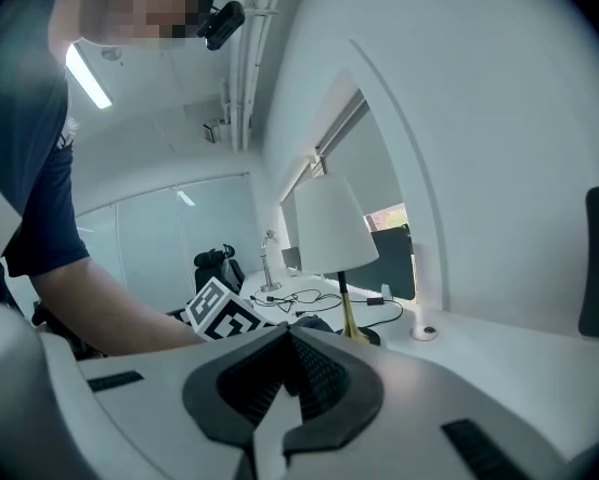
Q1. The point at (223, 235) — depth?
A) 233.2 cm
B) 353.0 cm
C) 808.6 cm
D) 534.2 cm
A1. A

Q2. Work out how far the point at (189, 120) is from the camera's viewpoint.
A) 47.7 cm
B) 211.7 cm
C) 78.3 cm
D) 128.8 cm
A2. B

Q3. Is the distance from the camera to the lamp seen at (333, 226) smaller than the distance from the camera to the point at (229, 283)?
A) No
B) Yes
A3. B

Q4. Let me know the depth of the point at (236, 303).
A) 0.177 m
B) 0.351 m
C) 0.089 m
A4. A

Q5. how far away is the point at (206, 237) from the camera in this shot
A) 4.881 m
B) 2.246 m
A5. B

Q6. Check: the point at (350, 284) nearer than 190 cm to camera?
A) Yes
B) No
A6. A

